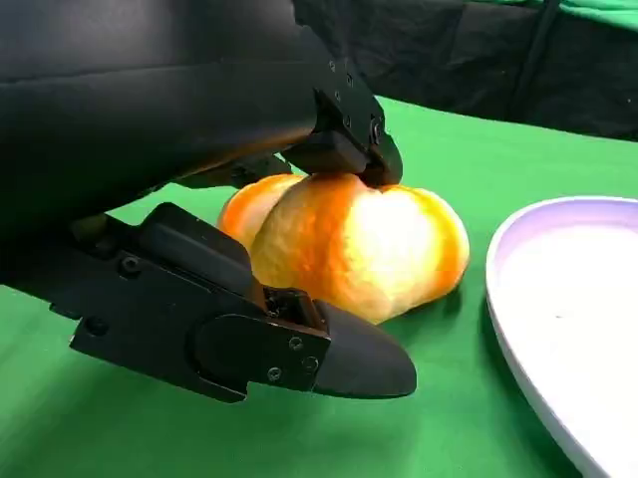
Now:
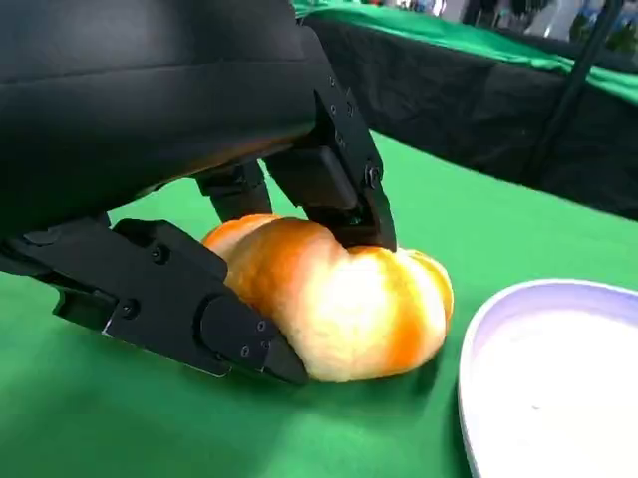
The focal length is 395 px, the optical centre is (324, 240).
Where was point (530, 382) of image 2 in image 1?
[550, 294]
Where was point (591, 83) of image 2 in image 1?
[565, 10]
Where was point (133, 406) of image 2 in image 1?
hidden
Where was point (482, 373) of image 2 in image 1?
[506, 291]
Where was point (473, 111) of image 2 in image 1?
[449, 57]
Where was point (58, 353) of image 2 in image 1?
hidden
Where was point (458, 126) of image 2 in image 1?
[436, 75]
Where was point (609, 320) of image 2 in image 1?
[613, 230]
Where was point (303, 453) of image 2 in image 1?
hidden
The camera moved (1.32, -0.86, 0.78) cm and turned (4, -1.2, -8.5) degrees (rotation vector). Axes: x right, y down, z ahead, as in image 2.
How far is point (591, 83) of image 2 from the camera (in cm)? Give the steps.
Same point in image 1: (565, 10)
Lens distortion: small
With the camera's turn undone = (565, 10) rotated by (-4, 1.2, 8.5) degrees = (597, 80)
Disparity in x = 597 - 591 = 6 px, too small to triangulate
Depth ≈ 60.3 cm
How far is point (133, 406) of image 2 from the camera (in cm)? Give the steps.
Same point in image 1: hidden, so can't triangulate
Depth ≈ 12.7 cm
